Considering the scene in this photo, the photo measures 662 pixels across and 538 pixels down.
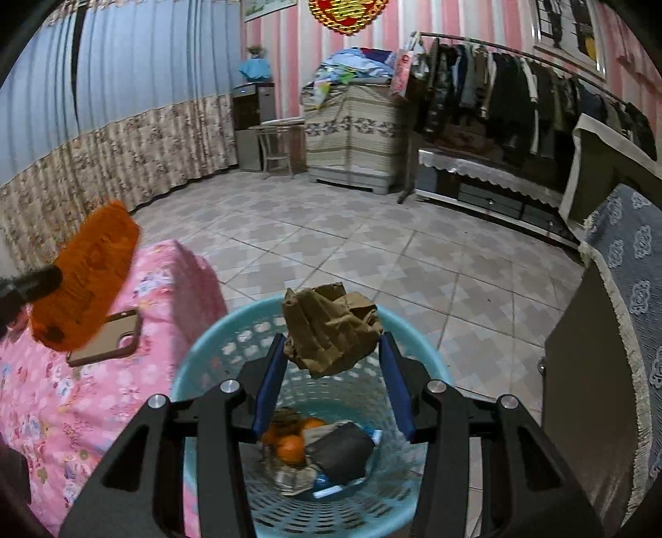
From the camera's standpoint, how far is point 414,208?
1715mm

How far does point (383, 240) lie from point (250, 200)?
1.13 m

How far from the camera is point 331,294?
0.416 ft

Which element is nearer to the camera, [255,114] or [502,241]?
[502,241]

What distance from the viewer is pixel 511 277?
109.5 centimetres

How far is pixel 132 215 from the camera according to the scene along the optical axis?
1873 millimetres

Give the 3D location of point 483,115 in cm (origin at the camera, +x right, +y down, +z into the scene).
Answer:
(93.9, -97.3, 115.7)

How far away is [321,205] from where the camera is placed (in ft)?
5.69

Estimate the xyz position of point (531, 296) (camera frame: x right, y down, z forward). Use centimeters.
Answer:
(97.9, 12.0, 97.0)

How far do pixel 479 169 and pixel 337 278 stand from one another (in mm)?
1300

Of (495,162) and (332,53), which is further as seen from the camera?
(332,53)

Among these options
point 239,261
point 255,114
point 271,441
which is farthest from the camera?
point 255,114

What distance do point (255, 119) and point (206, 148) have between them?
0.63 m

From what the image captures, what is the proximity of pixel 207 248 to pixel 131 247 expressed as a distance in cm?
129.2

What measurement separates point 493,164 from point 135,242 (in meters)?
2.01

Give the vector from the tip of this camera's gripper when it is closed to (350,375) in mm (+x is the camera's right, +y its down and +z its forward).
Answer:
(24, 106, 198)

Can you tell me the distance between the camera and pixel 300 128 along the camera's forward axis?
227.6cm

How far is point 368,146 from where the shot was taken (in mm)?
1730

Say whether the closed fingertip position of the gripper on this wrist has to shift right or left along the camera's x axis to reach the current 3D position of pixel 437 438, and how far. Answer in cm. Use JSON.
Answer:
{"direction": "right", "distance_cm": 2.6}

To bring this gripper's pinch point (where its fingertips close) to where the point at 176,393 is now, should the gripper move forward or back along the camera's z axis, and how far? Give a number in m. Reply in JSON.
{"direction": "forward", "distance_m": 0.043}

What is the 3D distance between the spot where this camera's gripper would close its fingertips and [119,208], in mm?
197

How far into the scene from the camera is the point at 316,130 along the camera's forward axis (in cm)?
184.8

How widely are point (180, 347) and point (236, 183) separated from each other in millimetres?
2345

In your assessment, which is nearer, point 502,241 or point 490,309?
point 490,309

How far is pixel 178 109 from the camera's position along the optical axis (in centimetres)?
185.9

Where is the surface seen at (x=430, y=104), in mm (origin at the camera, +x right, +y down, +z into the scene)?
(658, -1124, 1349)

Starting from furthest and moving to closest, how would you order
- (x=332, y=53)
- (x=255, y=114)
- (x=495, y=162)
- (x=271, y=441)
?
(x=255, y=114) > (x=332, y=53) > (x=495, y=162) > (x=271, y=441)
